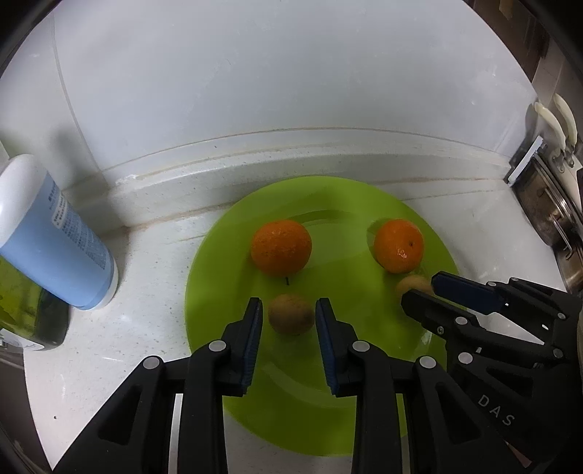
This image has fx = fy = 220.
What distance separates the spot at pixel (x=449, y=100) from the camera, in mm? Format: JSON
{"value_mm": 163}
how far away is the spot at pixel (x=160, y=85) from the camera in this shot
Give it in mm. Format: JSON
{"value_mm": 101}
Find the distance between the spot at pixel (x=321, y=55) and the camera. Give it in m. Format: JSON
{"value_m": 0.115}
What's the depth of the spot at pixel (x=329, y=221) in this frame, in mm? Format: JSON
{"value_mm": 193}
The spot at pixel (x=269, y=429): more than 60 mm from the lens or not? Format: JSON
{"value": true}
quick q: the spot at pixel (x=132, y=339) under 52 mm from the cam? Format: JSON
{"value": false}
